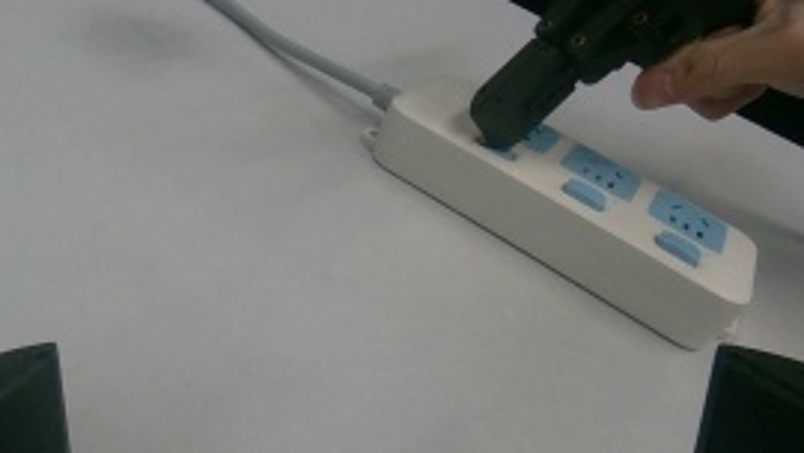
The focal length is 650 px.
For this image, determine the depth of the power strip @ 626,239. Around 10.0 inches
